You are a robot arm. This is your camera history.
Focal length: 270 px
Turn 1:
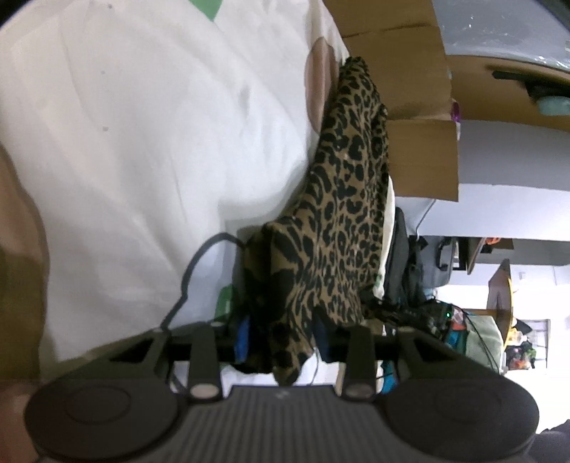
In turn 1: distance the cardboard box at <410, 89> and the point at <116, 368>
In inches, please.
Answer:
22.9 inches
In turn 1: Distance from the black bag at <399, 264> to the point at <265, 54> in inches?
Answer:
23.5 inches
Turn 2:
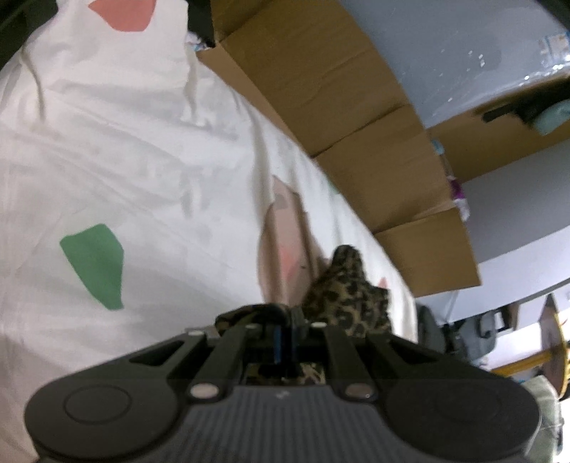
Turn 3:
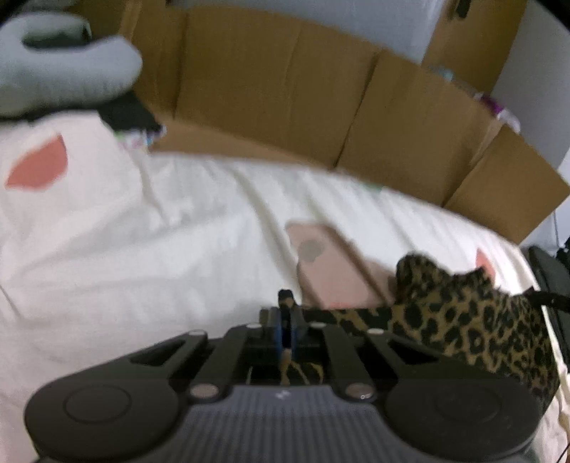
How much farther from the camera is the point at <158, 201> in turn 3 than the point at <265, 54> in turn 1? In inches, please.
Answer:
2.8 inches
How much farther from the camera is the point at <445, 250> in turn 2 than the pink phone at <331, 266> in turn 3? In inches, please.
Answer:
9.2 inches
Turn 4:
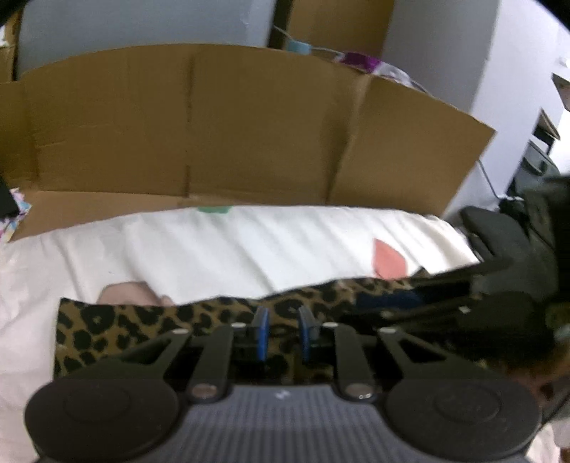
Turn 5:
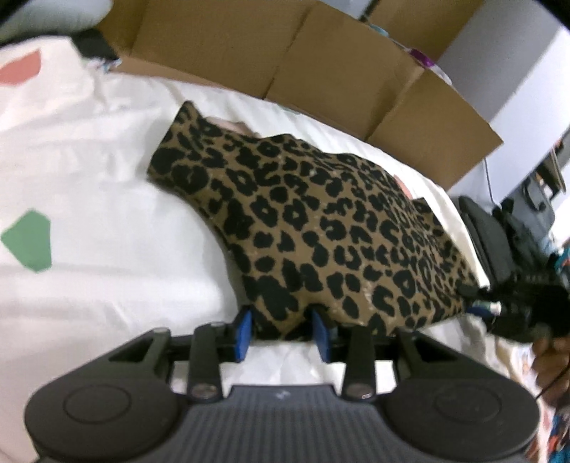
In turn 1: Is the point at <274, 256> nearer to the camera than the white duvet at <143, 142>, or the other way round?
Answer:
the white duvet at <143, 142>
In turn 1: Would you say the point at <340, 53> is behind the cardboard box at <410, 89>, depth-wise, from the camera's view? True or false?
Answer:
false
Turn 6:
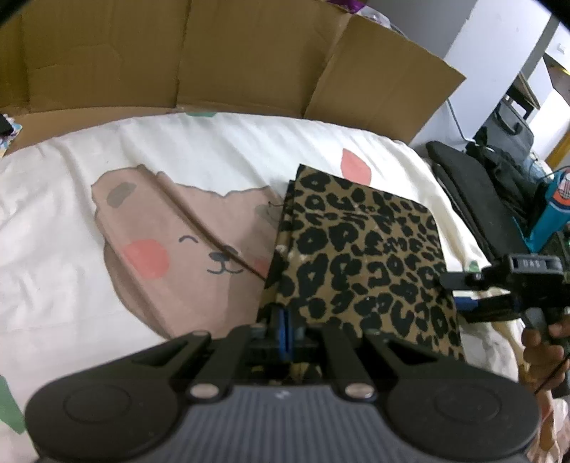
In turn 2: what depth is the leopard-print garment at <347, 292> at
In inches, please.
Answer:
9.8 inches
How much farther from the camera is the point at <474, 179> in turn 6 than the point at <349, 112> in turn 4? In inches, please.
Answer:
4.7 inches
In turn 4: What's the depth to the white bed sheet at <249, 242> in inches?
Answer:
10.2 inches
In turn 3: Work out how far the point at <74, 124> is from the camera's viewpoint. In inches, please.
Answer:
7.2 inches
